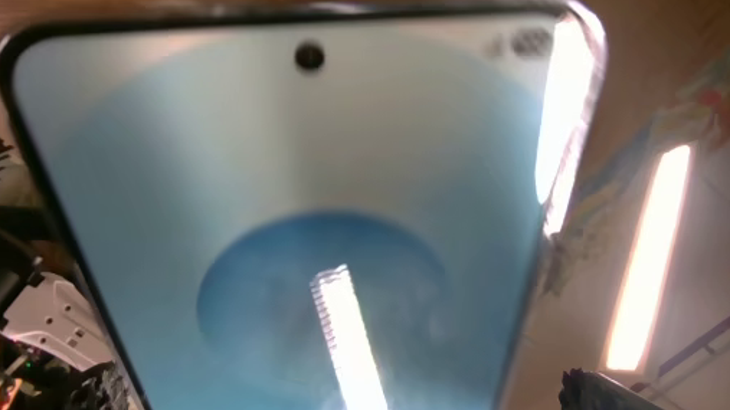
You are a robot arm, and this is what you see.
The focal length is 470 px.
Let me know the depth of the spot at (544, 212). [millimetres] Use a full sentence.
In this image, the depth of the spot at (544, 212) is roughly 72mm.
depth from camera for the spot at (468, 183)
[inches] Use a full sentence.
Measured from the camera, the spot at (468, 183) is 2.7in away.
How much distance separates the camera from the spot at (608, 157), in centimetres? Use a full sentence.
From where the picture was taken, the spot at (608, 157) is about 87.7cm away.
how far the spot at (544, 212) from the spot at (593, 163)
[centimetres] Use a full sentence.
Taking depth into account, the spot at (544, 212) and the spot at (593, 163) are 90.8cm apart.
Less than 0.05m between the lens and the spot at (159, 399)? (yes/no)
No.
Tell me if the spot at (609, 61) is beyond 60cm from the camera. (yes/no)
Yes.
